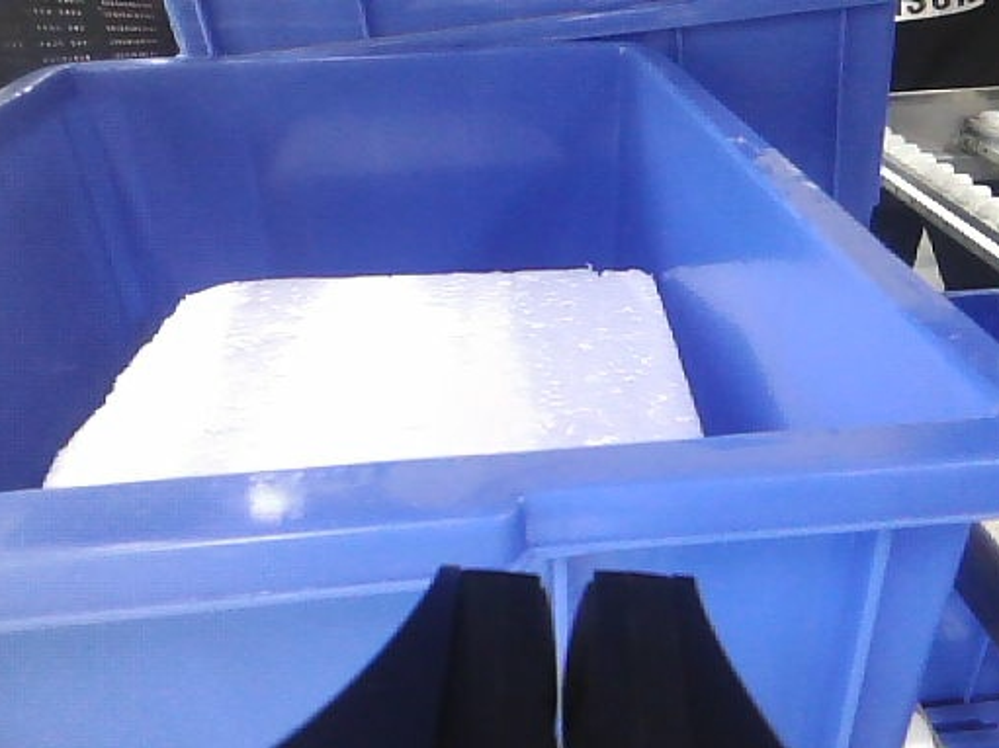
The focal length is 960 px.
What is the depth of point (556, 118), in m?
0.583
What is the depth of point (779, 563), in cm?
20.4
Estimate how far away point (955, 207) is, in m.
1.081
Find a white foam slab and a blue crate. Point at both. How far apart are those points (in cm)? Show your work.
White foam slab: pixel (391, 374), depth ≈ 42.1 cm
Blue crate: pixel (325, 588), depth ≈ 16.9 cm
Offset in the image plane ≈ 5.7 cm
Depth offset = 42.1 - 16.9 = 25.2 cm
Distance = √(offset in the image plane² + depth offset²) = √(5.7² + 25.2²) = 25.8 cm
